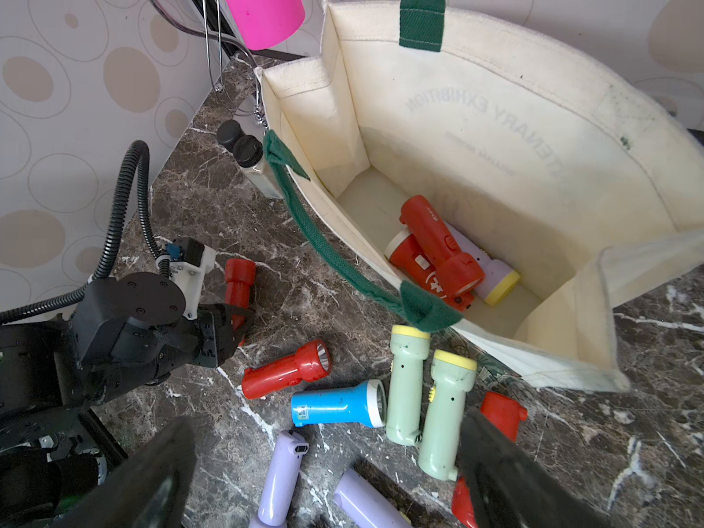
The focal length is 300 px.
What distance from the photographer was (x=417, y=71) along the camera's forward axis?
29.2 cm

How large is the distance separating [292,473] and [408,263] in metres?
0.28

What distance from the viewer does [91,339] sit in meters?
0.21

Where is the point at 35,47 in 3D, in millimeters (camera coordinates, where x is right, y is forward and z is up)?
(-486, 409, 310)

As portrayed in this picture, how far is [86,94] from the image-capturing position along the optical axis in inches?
18.93

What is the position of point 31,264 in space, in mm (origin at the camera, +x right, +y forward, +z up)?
(-596, 498, 0)

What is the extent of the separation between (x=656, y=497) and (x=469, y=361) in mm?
194

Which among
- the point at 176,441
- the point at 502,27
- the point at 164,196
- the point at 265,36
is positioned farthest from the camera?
the point at 164,196

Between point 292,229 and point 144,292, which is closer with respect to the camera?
point 144,292

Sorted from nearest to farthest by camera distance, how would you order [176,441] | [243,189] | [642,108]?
[176,441]
[642,108]
[243,189]

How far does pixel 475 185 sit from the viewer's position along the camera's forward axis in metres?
0.34

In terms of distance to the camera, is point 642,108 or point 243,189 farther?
point 243,189

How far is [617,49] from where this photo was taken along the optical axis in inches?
14.88

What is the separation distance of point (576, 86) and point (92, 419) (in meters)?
0.72

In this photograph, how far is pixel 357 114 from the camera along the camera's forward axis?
0.38 metres

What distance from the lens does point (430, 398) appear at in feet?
1.13

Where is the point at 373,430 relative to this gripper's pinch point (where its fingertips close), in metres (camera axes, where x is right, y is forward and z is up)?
(0.033, 0.275, -0.142)

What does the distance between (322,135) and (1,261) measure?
603 mm

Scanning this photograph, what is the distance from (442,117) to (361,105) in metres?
0.10

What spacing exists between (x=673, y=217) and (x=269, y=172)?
41.0cm

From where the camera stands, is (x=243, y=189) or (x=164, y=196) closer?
(x=243, y=189)

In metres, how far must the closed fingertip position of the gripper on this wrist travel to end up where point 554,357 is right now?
0.12

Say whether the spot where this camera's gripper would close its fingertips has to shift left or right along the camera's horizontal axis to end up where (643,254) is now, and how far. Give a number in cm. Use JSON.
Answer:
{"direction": "right", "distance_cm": 16.0}

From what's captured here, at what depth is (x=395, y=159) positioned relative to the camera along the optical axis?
0.41 m

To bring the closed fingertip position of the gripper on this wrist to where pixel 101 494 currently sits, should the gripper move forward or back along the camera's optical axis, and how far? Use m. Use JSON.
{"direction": "back", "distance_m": 0.035}

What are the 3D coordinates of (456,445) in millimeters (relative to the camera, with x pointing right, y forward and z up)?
(108, 323, -177)

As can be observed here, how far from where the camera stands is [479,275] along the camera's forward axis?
0.33 m
